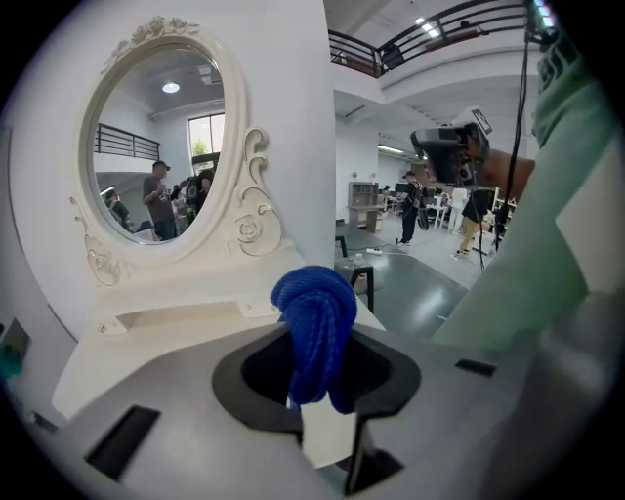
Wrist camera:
Prompt: distance from camera to the surface at 390,309 in centimeters? Just the number.
Response: 125.3

Prompt: Camera-to-bunched blue knit cloth at 314,328 range in centimeters? Just the number.
Response: 8.4

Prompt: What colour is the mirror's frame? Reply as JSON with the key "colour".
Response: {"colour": "cream"}

Prompt: what is distance of the surface at 321,366 to the camera
I need it in centimeters. Just the number.
Response: 8.0

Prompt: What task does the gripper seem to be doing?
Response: It seems to be holding a bunched-up cloth in front of a dressing table, perhaps to wipe it or put it down.

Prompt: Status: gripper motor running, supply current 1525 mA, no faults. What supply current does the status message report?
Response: The status message reports a supply current of 1525 mA.

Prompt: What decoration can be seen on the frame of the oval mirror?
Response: The frame has carved flowers and curling scrolls.

Prompt: Straight-line distance, the bunched blue knit cloth at 314,328 to the surface at 321,366 in centimeters? Just the number.
Response: 2.7

